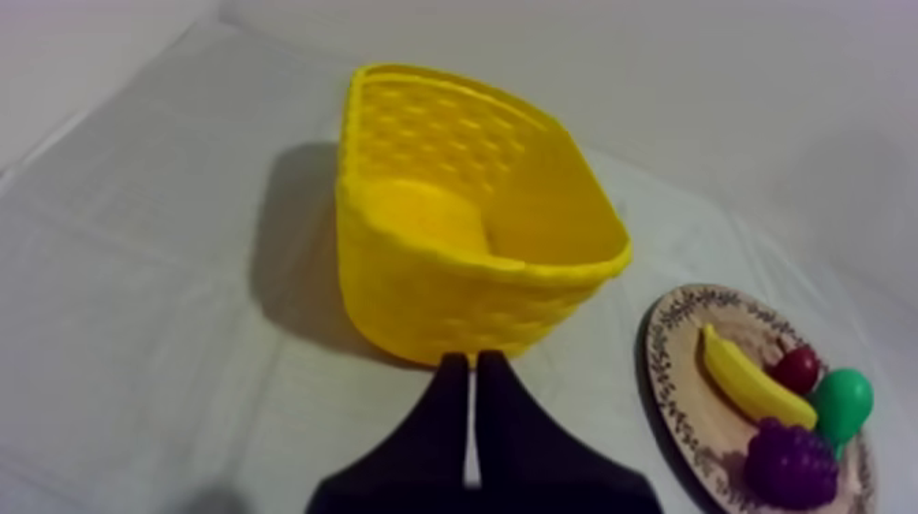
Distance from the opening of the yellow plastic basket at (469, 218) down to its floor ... 4.4 inches
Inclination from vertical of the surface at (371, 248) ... 11 degrees
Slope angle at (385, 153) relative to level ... 82 degrees
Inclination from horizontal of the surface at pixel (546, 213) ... 77 degrees
